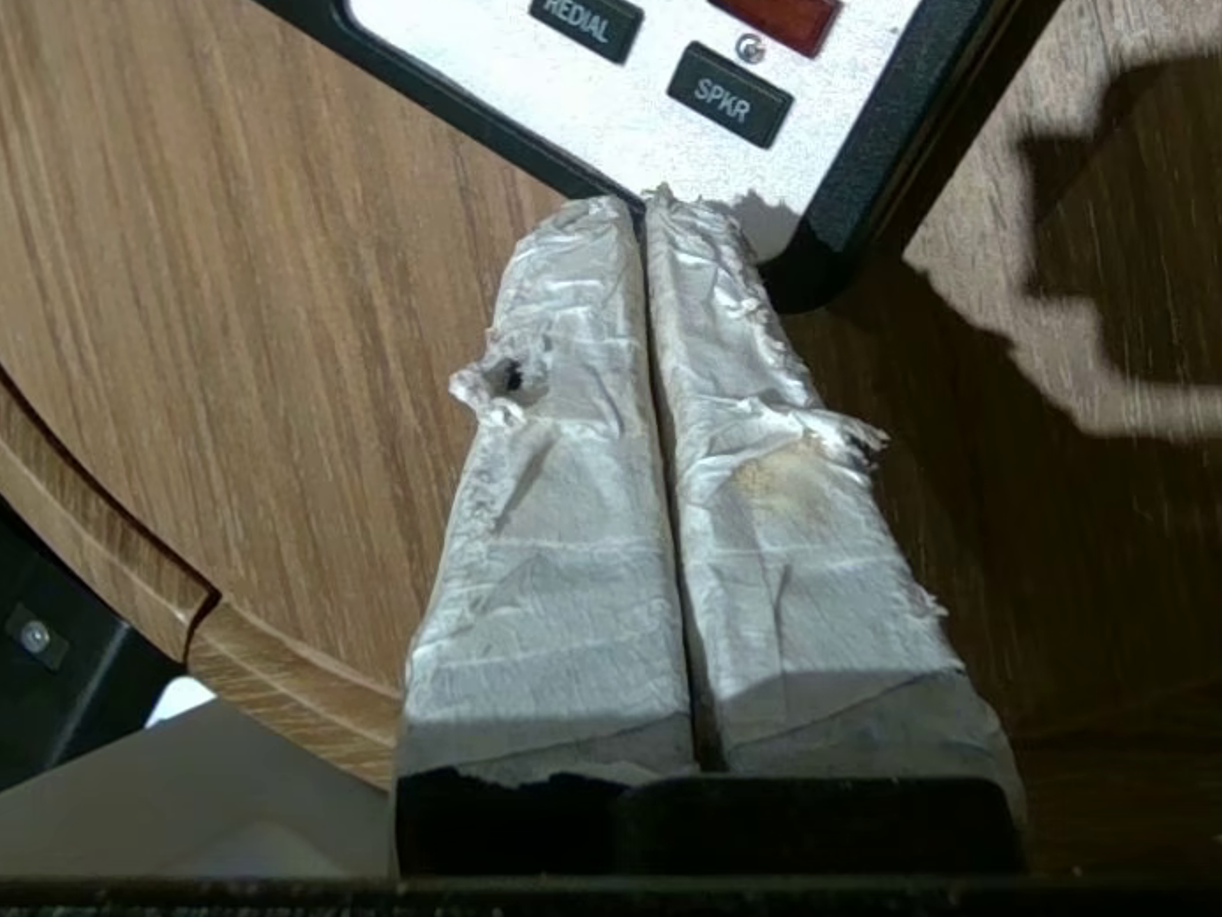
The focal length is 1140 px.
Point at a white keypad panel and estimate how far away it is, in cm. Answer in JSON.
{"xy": [640, 124], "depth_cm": 15.1}
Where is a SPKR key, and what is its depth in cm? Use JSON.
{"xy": [729, 96], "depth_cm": 14.3}
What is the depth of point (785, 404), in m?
0.093
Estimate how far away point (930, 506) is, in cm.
17.5
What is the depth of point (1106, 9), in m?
0.153
